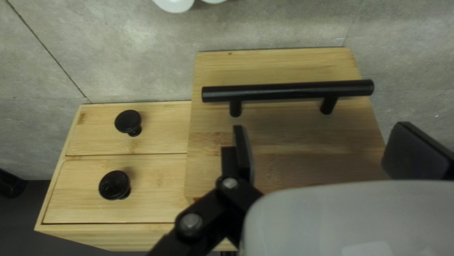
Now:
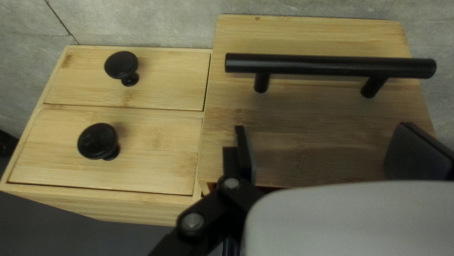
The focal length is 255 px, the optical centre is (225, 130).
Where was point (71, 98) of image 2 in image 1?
[87, 149]
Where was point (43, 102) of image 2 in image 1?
[65, 155]
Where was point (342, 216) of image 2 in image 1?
on the gripper
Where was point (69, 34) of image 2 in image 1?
[84, 96]
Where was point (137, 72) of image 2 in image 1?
[140, 125]
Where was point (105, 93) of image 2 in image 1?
[115, 143]
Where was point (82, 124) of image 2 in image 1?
[98, 171]
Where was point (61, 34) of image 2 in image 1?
[77, 97]
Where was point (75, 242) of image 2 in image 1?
out of view
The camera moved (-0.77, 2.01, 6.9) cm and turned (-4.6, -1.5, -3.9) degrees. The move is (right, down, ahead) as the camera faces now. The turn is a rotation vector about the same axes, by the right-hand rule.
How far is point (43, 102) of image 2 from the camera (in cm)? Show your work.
Match in image 1: (65, 155)
Lens distortion: small
Without the rotation = (65, 155) rotated by (4.6, 1.5, 3.9) degrees = (74, 124)
Shift in x = 74 − 43 = 31 px
Pixels from centre = 74 − 225 = -151 px
Depth = (focal length × move right − pixels from centre × move ahead) ÷ shift = (255 × (-0.77) − (-151) × 6.9) ÷ 31 = (-196.35 − (-1041.9)) ÷ 31 = 845.55 ÷ 31 = 27.3 cm
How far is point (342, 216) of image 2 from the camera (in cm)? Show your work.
Match in image 1: it moves with the camera, so can't triangulate
Depth by eye ≈ 7.2 cm
